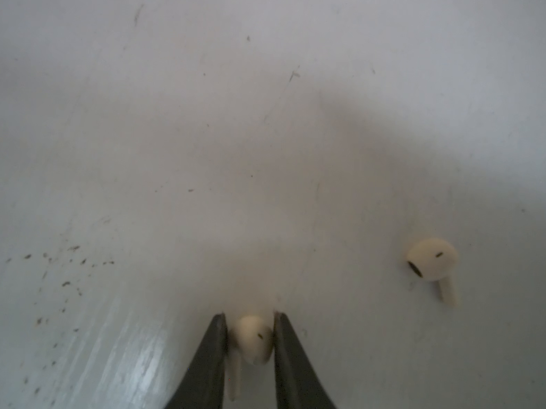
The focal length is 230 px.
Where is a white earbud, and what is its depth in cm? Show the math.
Location: (432, 258)
Endpoints: (430, 280), (457, 254)
Apparent size = √((457 − 430)² + (280 − 254)²) = 37 px
Physical size ≈ 1.5 cm
Depth = focal length × physical size ÷ apparent size = 230 × 1.5 ÷ 37 = 9.3 cm
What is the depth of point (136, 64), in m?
0.109
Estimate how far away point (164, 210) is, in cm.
10.1
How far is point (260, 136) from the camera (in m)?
0.109
